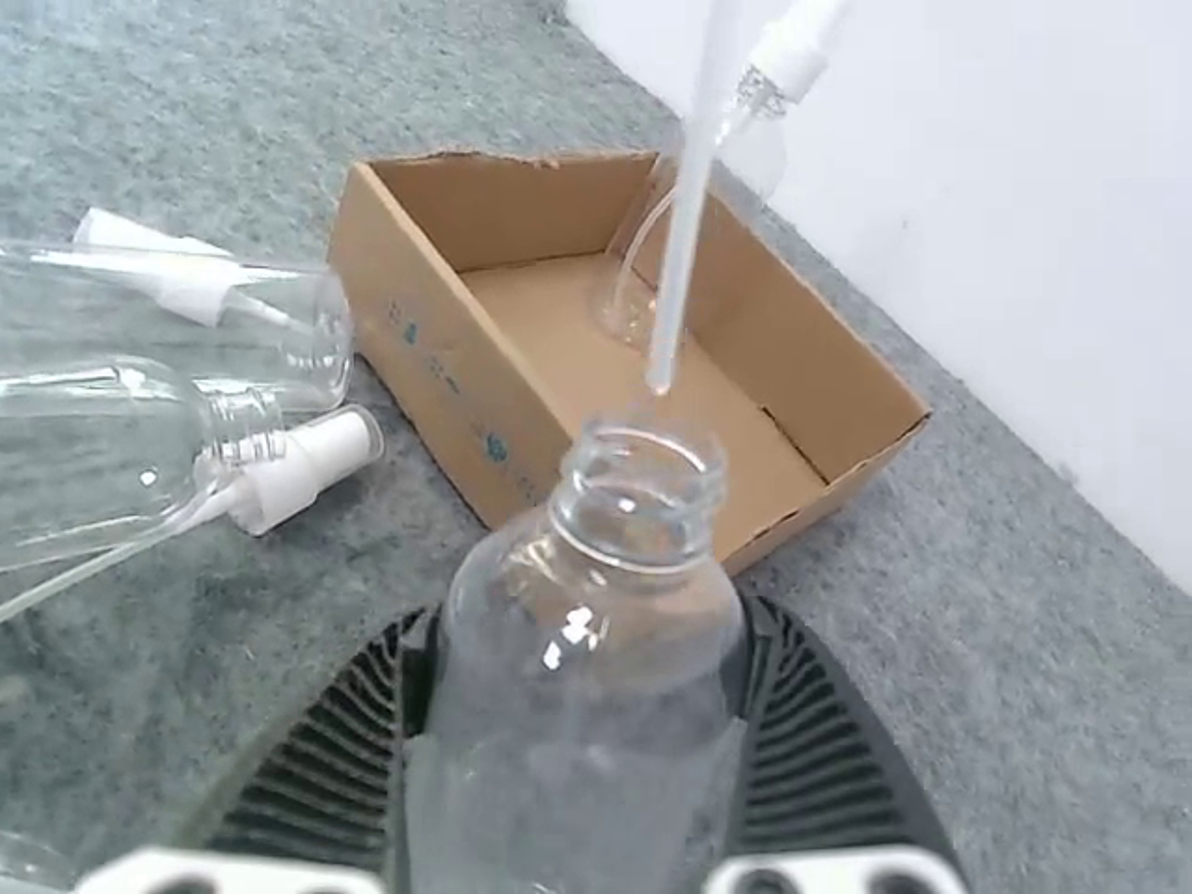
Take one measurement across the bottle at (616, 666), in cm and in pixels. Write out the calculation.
Actual size ~ 4.0 cm
Endpoints: (438, 647), (727, 679)
Apparent size = sqrt((727 - 438)**2 + (679 - 647)**2) = 291 px
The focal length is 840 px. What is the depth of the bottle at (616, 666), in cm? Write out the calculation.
Depth = focal length * actual size / apparent size = 840 * 4.0 / 291 = 11.5 cm
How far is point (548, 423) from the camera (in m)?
0.223
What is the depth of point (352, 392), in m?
0.275
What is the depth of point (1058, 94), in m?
0.419
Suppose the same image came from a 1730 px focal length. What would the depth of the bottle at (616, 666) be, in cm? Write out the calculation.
Depth = focal length * actual size / apparent size = 1730 * 4.0 / 291 = 23.8 cm
